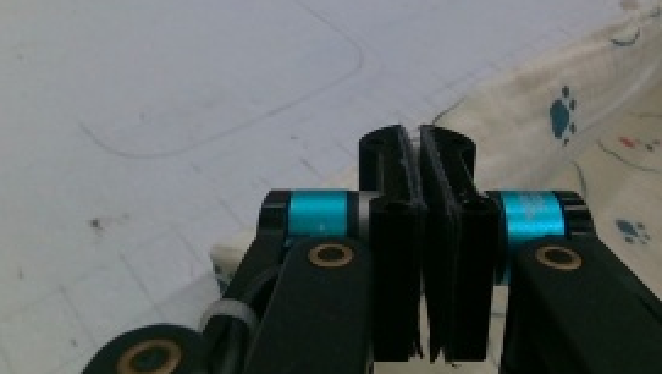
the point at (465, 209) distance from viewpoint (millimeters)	77
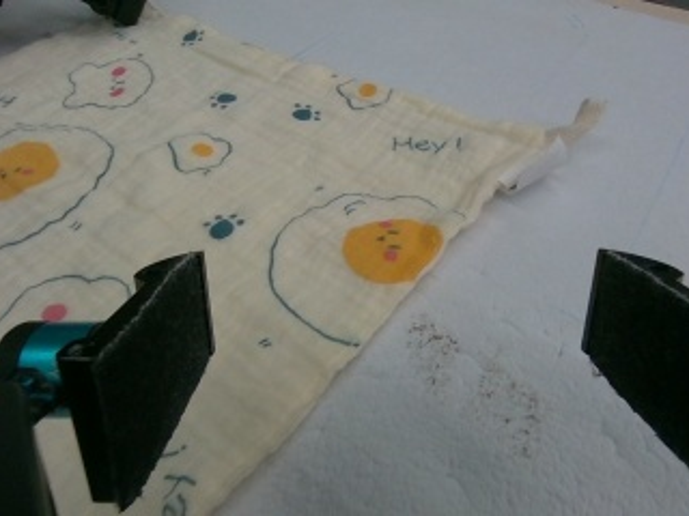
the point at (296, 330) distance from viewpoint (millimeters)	160
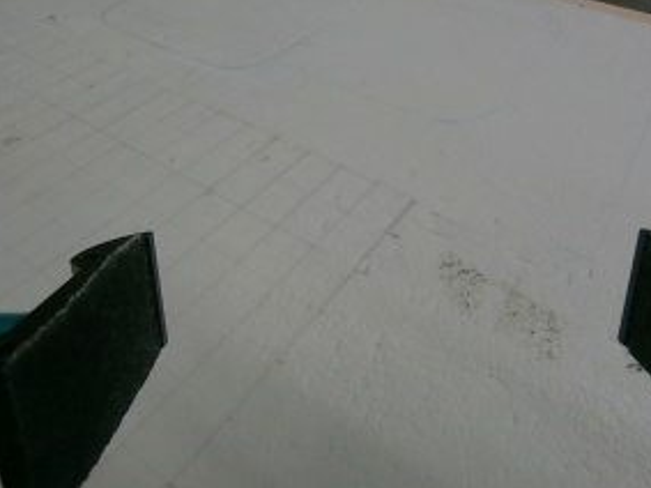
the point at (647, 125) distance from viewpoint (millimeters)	260
